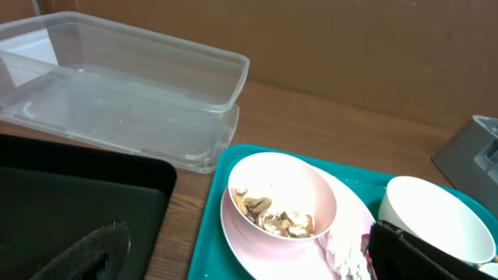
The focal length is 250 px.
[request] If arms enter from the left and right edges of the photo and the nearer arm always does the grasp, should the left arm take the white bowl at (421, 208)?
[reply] no
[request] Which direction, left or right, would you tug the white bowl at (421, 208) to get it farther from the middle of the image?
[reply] right
